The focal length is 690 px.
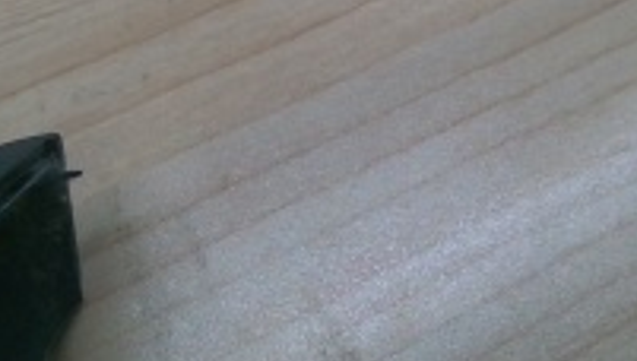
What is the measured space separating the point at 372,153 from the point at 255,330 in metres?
0.03

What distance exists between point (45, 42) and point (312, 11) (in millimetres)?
45

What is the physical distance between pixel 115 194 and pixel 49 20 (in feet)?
0.12

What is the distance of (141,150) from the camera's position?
0.11 m

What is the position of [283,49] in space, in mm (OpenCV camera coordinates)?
(-6, -22, 113)

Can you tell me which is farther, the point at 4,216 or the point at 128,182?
the point at 128,182

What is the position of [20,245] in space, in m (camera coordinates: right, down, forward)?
(-0.031, 0.007, 0.074)

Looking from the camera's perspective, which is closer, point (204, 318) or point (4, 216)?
point (4, 216)

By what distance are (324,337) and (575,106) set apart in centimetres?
5.3

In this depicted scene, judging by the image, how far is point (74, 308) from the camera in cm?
9.7

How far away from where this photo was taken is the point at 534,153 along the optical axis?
0.343 feet

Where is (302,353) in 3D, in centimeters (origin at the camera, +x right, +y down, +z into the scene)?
(-0.2, 2.3, 9.5)

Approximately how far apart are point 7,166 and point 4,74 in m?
0.04

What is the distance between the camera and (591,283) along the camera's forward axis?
97mm

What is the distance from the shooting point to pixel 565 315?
0.10 m

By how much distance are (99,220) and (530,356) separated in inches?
2.52

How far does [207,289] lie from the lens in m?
0.10

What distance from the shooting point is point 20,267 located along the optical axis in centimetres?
7.4

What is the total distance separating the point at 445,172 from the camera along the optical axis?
0.341 feet

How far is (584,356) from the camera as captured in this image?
94 mm
